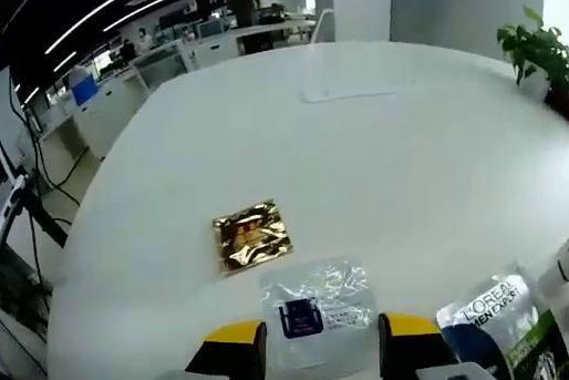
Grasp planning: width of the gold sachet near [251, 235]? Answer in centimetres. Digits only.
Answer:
6.4
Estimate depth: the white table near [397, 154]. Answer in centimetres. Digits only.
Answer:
26.2
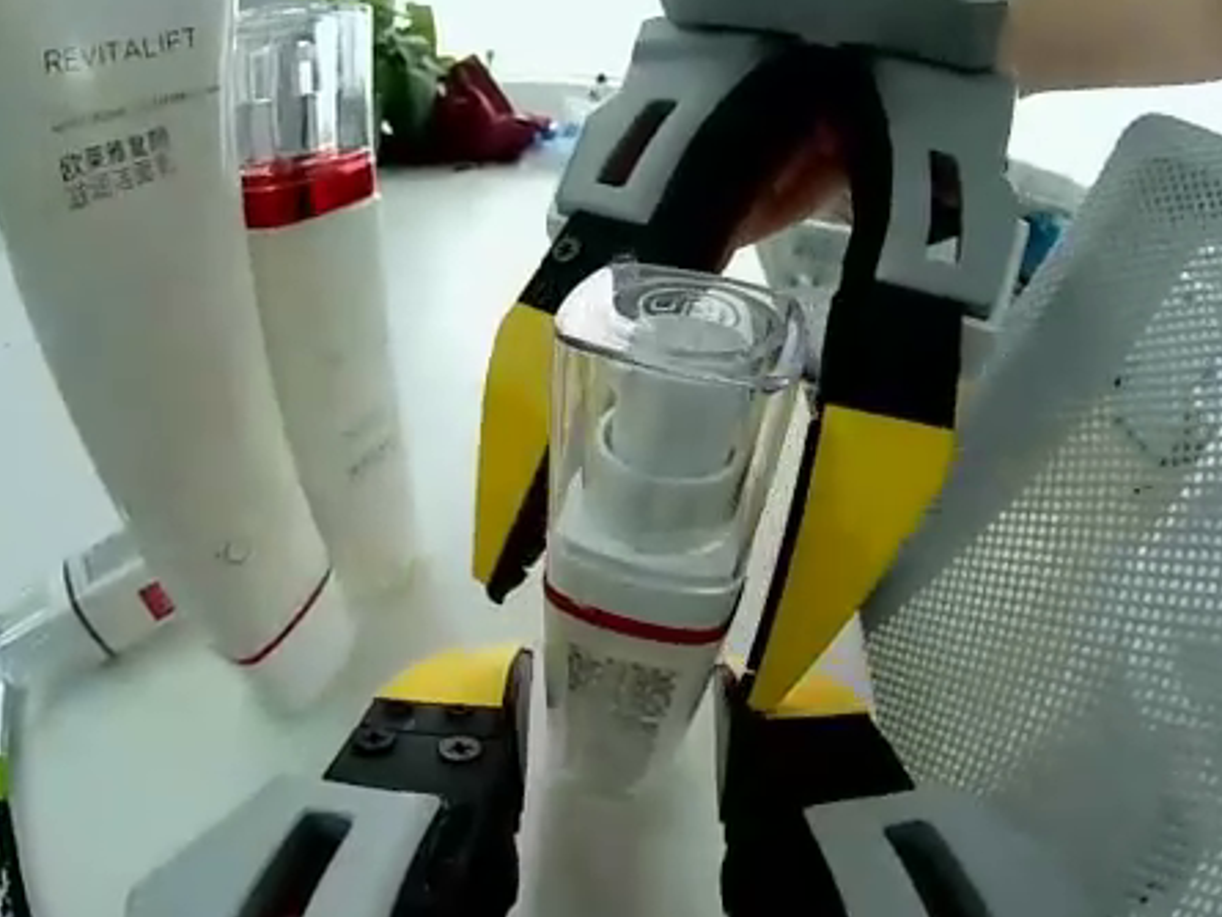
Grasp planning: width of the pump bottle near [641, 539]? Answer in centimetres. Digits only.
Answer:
2.6
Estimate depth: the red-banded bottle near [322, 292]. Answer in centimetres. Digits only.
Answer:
11.7
